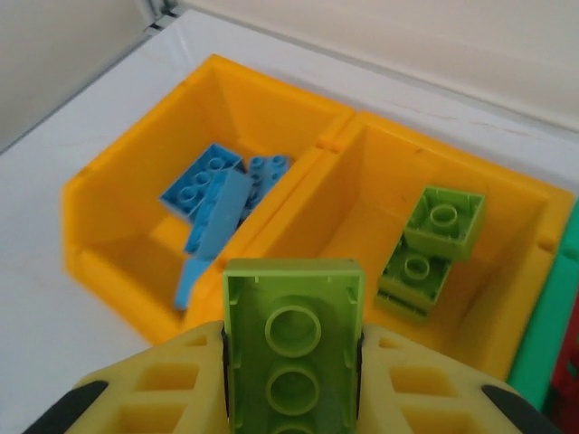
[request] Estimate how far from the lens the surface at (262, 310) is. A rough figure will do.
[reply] It's roughly 8 centimetres from the lens.
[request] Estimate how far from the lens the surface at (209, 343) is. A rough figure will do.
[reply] It's roughly 8 centimetres from the lens.
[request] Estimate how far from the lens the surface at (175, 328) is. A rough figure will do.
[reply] It's roughly 19 centimetres from the lens.
